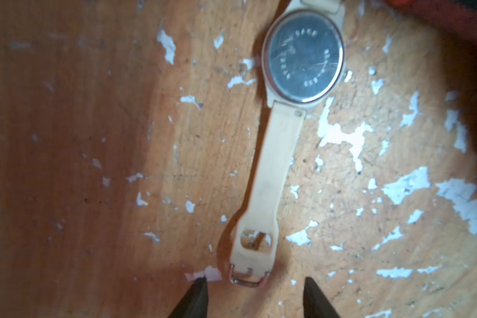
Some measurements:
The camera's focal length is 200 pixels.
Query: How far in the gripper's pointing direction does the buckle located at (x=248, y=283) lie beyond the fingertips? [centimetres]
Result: 0.9 cm more.
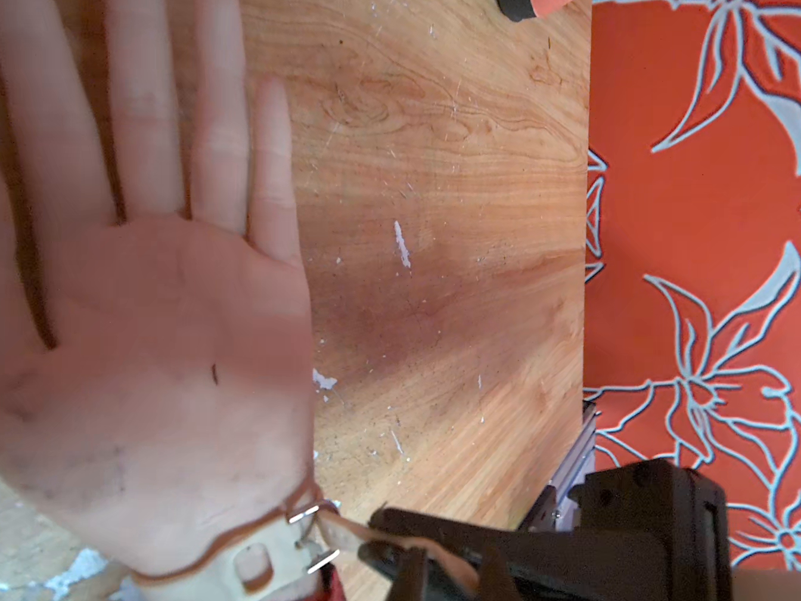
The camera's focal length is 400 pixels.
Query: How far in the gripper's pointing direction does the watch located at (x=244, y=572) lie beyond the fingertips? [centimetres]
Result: 2.7 cm more.
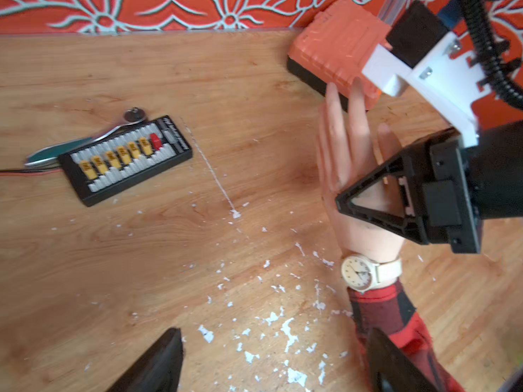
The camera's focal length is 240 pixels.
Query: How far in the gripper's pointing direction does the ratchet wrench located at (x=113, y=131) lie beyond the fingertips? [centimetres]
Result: 27.0 cm more.
